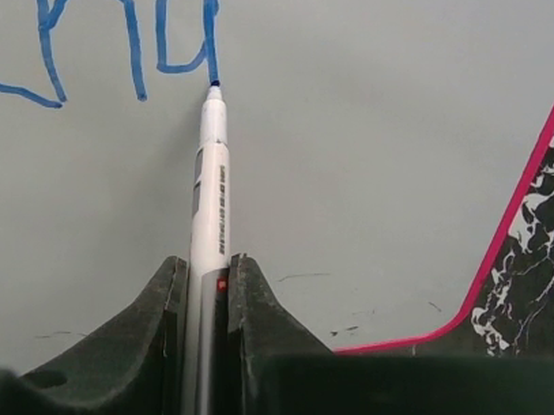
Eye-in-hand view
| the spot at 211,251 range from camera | 5.6in. |
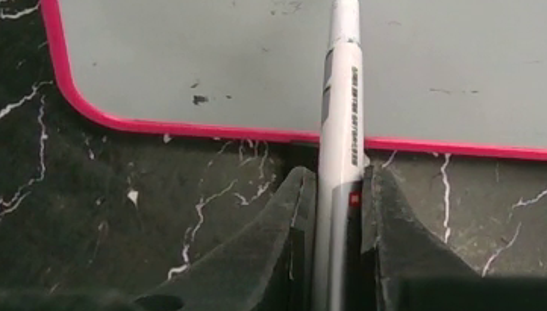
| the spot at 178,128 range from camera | 11.0in. |
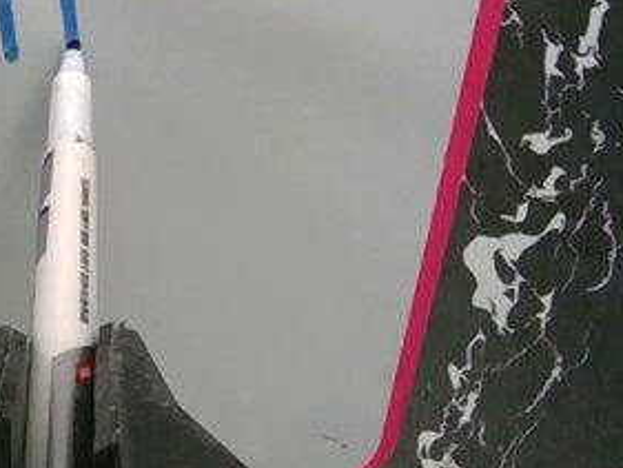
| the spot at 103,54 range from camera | 7.6in. |
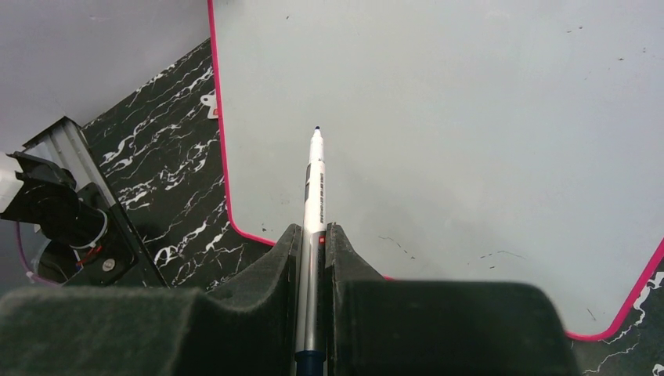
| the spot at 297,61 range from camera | 12.0in. |
